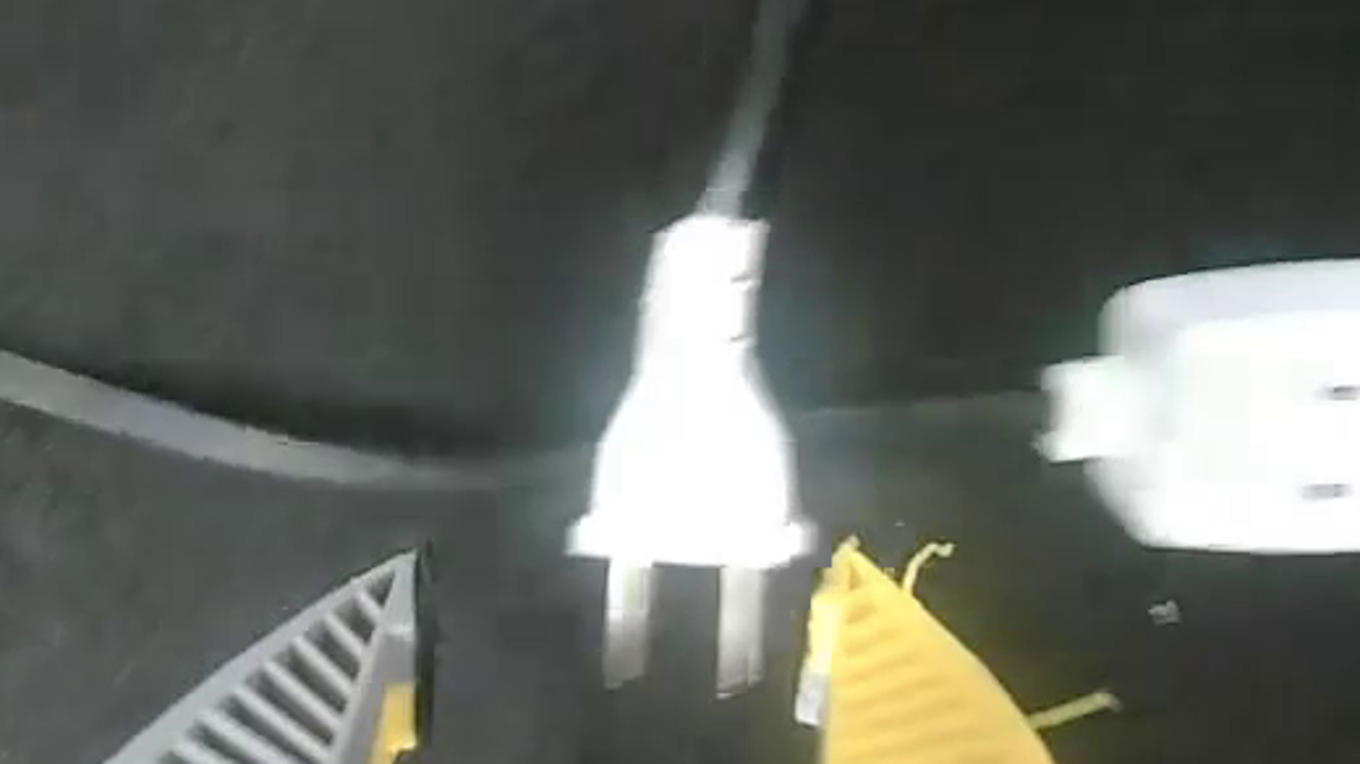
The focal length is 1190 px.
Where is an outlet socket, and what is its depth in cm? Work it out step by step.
Pixel: (1275, 438)
Endpoints: (1227, 270), (1227, 550)
Apparent size = 550 - 270 = 280 px
Actual size ~ 3.2 cm
Distance = focal length * actual size / apparent size = 1190 * 3.2 / 280 = 13.6 cm
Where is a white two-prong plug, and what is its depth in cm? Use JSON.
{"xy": [691, 446], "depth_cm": 14.3}
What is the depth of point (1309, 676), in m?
0.164
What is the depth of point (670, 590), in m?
0.159
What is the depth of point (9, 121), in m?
0.137
